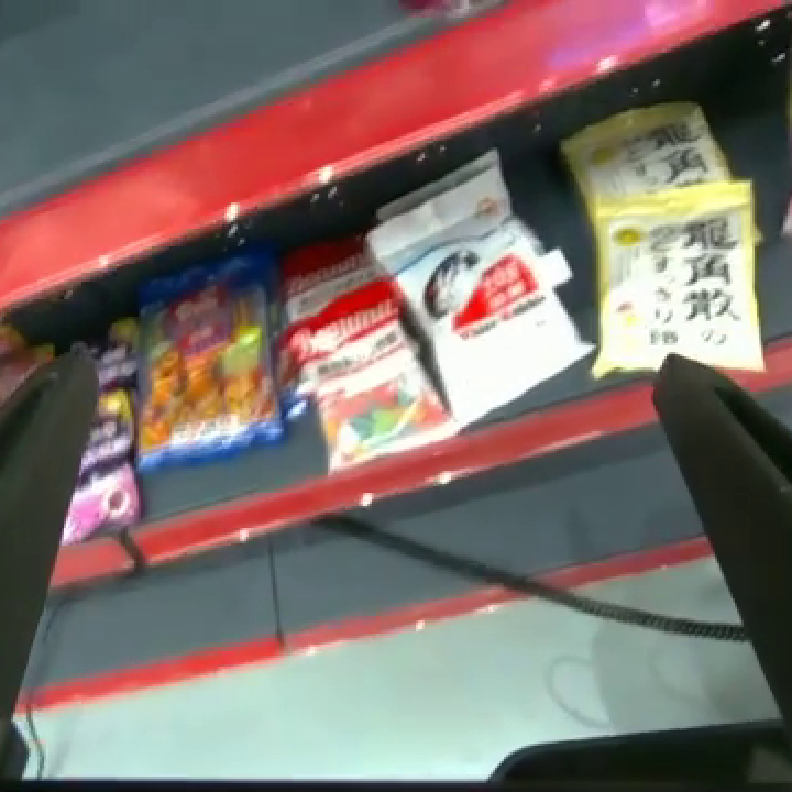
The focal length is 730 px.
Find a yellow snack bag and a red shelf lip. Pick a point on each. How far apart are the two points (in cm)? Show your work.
Yellow snack bag: at (672, 234), depth ≈ 65.5 cm
Red shelf lip: at (535, 47), depth ≈ 29.7 cm
Difference across the image ≈ 22.7 cm
Depth difference = 65.5 - 29.7 = 35.8 cm
Total distance = √(difference across the image² + depth difference²) = √(22.7² + 35.8²) = 42.4 cm
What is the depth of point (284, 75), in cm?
30.9
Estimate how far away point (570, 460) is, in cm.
102.2
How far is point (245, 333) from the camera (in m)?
0.76
